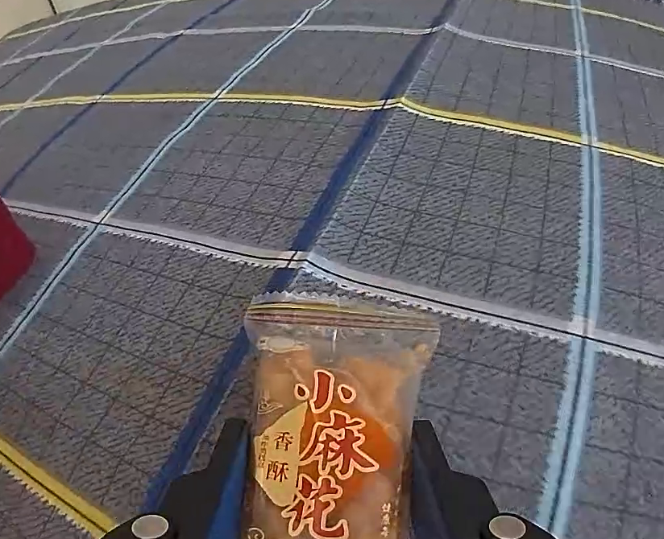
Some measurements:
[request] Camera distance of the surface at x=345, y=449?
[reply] 108 mm
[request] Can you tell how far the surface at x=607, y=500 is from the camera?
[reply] 108 mm
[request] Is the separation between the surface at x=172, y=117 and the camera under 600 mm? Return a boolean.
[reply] True
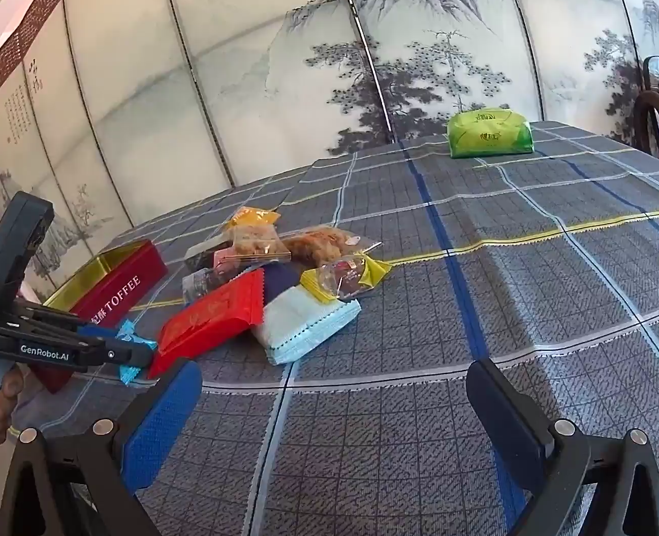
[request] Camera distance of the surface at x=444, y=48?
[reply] 643 mm
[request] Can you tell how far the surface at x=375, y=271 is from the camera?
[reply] 209 mm
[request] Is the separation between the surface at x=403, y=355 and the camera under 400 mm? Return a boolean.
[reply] True
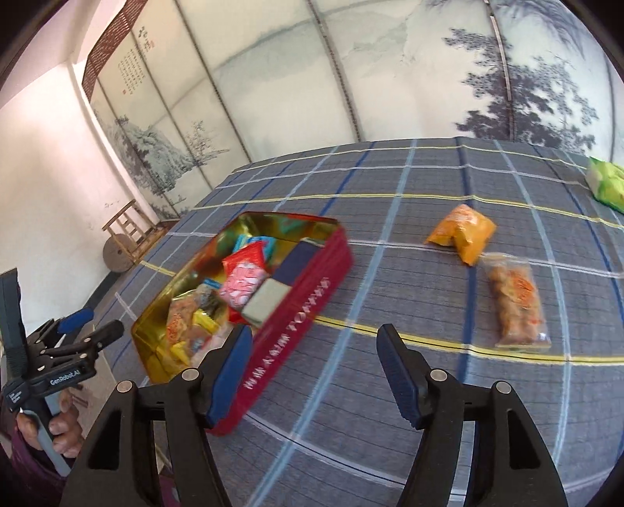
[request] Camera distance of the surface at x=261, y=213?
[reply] 317 mm
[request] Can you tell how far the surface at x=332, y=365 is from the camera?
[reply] 185 mm
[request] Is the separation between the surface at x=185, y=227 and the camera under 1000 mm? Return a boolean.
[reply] True
